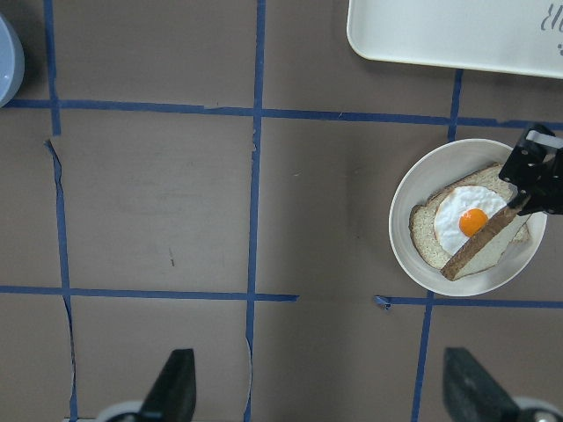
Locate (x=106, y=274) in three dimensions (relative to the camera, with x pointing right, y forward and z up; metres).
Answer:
(-0.229, 0.526, -0.080)

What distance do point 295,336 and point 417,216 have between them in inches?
8.91

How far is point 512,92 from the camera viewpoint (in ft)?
1.629

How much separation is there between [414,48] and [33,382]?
657 mm

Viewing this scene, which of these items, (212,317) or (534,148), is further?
(212,317)

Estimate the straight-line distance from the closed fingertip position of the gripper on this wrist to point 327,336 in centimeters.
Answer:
41.2

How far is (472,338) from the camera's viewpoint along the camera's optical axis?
0.563 meters

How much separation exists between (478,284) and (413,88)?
0.262 metres

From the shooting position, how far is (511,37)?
1.579 ft

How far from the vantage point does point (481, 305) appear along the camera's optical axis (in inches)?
21.78

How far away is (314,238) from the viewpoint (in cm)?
52.6

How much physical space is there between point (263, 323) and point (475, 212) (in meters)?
0.304

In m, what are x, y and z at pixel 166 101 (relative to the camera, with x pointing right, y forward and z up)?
(-0.139, 0.485, 0.132)

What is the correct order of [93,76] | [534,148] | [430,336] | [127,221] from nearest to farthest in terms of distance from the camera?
[534,148], [93,76], [127,221], [430,336]

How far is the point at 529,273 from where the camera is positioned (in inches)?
21.52

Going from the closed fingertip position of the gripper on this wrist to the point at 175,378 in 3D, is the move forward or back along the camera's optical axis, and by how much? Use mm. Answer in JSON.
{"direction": "back", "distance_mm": 36}

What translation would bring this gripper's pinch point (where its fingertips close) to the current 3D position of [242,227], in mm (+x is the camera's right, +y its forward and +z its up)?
(-65, 359, 39)

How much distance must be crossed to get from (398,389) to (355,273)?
7.33 inches

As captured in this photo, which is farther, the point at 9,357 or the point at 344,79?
the point at 9,357

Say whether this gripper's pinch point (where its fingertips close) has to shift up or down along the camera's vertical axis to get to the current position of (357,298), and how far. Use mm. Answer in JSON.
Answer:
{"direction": "down", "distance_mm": 57}

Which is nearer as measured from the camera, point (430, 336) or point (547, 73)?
point (547, 73)

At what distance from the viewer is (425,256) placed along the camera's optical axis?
516 millimetres

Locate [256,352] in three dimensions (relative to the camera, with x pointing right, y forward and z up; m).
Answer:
(-0.037, 0.556, -0.190)

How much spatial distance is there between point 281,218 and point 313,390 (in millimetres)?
252

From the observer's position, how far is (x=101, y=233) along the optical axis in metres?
0.515

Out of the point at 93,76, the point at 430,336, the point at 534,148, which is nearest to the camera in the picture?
the point at 534,148

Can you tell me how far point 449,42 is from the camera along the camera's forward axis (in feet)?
1.573
